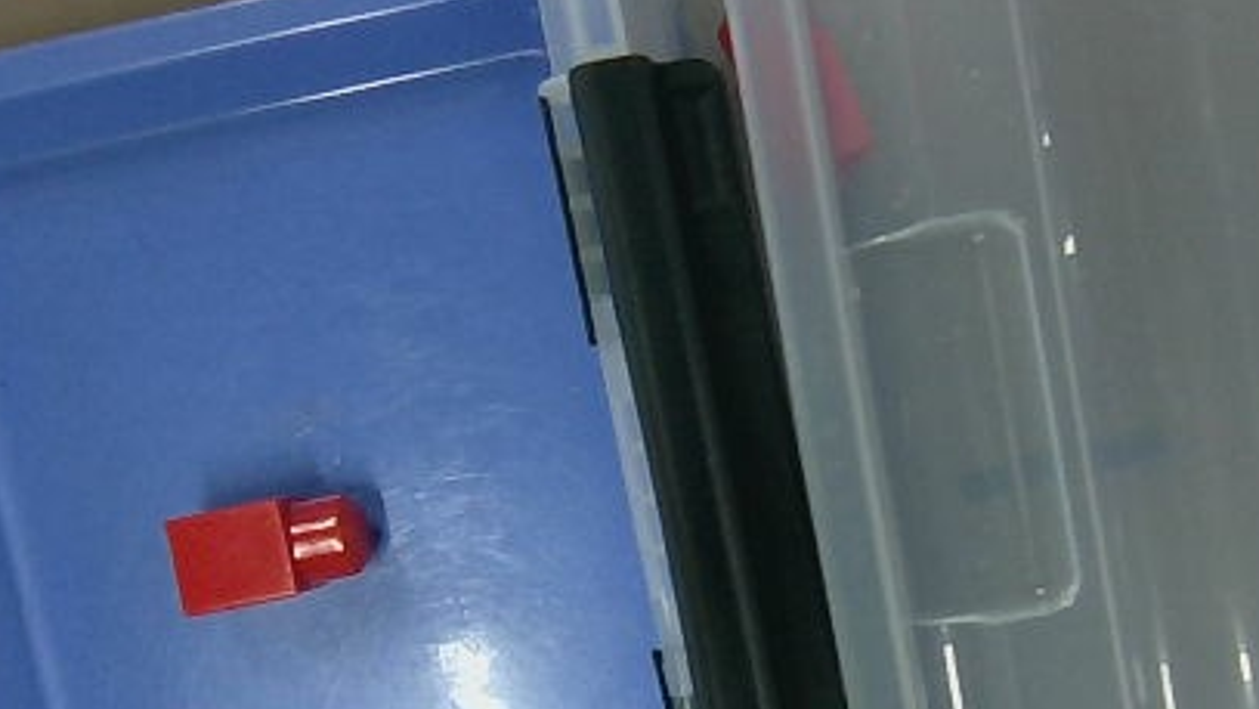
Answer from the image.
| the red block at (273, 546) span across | 3.1 cm. |
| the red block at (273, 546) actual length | 6.1 cm. |
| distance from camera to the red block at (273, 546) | 44.3 cm. |
